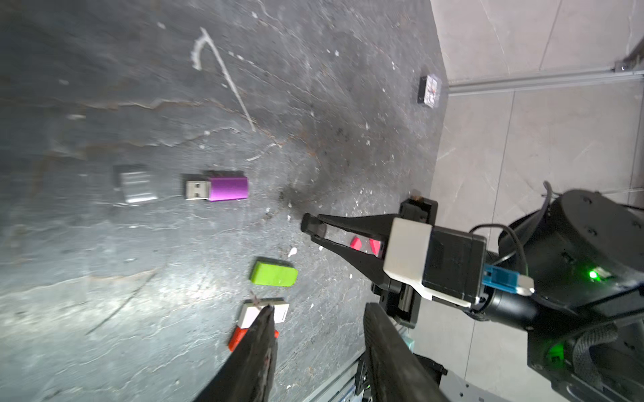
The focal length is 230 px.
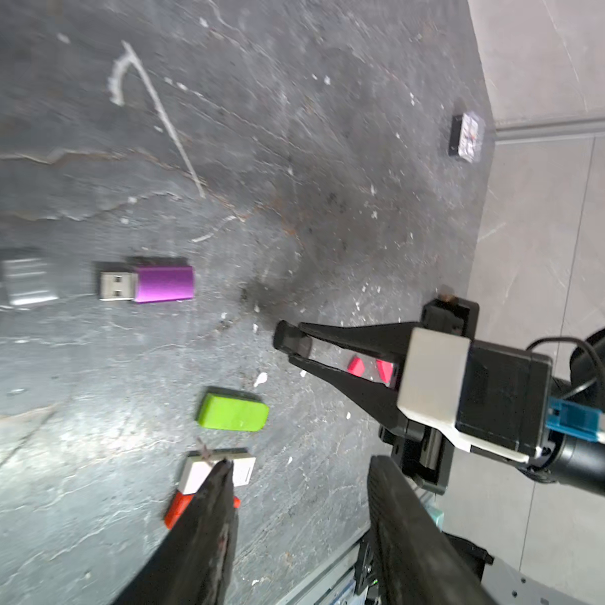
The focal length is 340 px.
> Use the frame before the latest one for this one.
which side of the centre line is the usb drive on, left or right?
left
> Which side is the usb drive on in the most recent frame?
left
